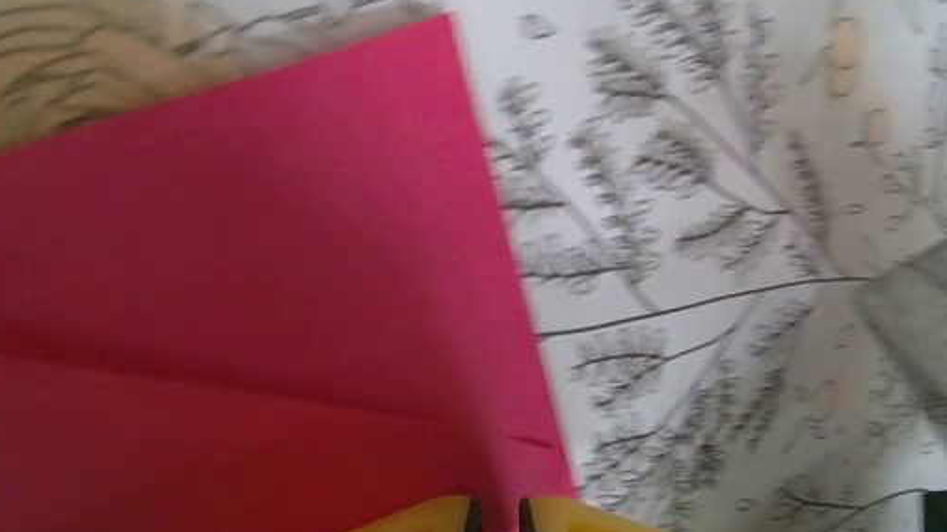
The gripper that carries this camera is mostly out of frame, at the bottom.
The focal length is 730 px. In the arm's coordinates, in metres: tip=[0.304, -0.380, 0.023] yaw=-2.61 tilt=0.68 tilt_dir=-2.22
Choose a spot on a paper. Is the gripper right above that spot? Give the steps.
Paper: at (205, 372)
Going straight down, the gripper lands at: (488, 516)
Gap right in the picture ≈ -0.034 m
Gap up in the picture ≈ 0.028 m
Picture right, in the arm's axes = (cos(yaw), sin(yaw)) = (cos(-2.61), sin(-2.61)) = (-0.862, -0.507)
Picture up, in the arm's axes = (-sin(yaw), cos(yaw)) = (0.507, -0.862)
Move = gap right × picture right + gap up × picture up = -0.034 × (-0.862, -0.507) + 0.028 × (0.507, -0.862) = (0.044, -0.007) m
New position = tip + move = (0.304, -0.380) + (0.044, -0.007) = (0.348, -0.387) m
Length of the move = √(0.044² + (-0.007)²) = 0.045 m
Lined up (within 0.02 m)? 0.045 ≥ 0.02, so no
